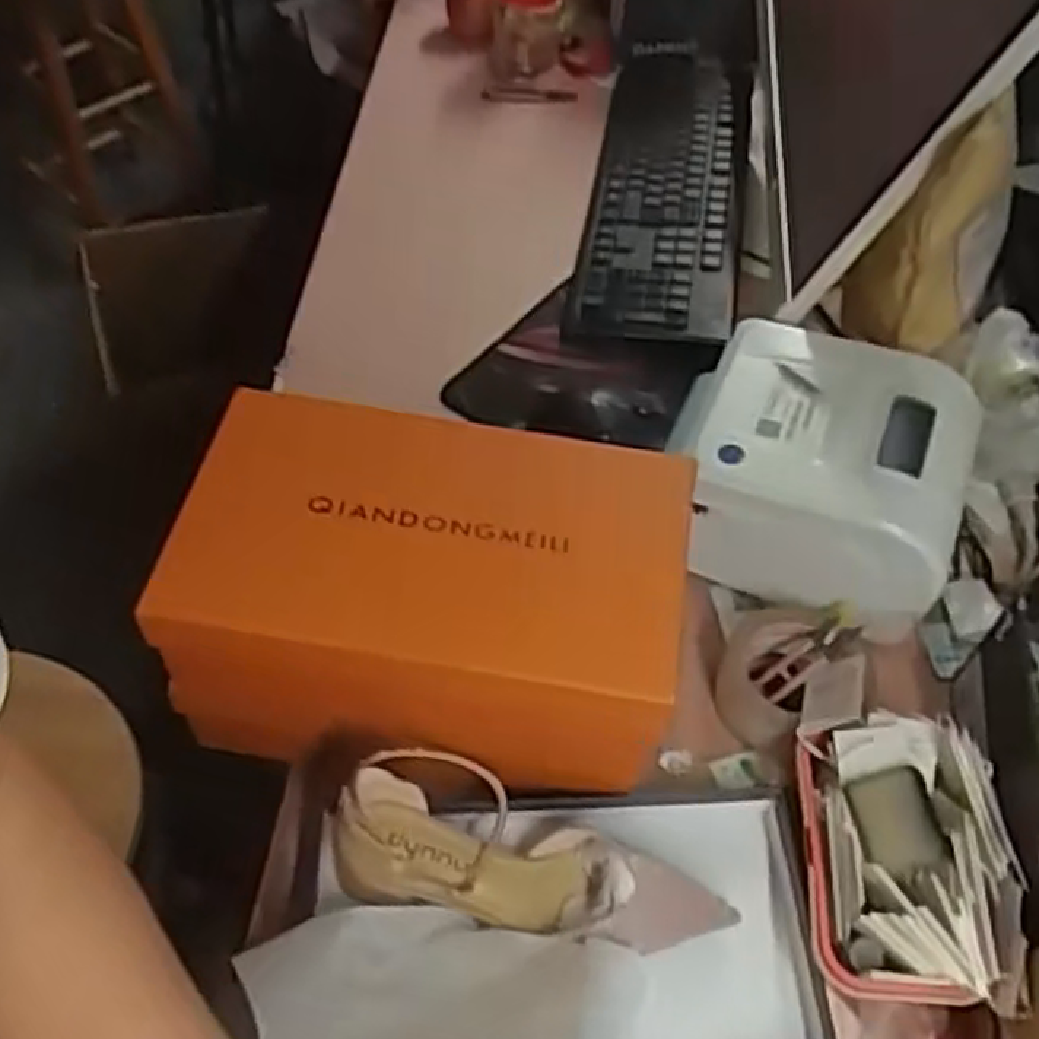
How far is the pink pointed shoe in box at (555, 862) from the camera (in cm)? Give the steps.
Edge pixels: (330, 830), (736, 910)
Real size ≈ 24.7 cm
Size in the image = √((736 - 330)² + (910 - 830)²) = 414 px
Focal length ≈ 1060 px
Depth = focal length · real size / size in the image = 1060 · 24.7 / 414 = 63.2 cm
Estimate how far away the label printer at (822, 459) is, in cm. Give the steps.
Edge pixels: (668, 444), (963, 511)
Real size ≈ 21.9 cm
Size in the image = √((963 - 668)² + (511 - 444)²) = 303 px
Depth = focal length · real size / size in the image = 1060 · 21.9 / 303 = 76.6 cm
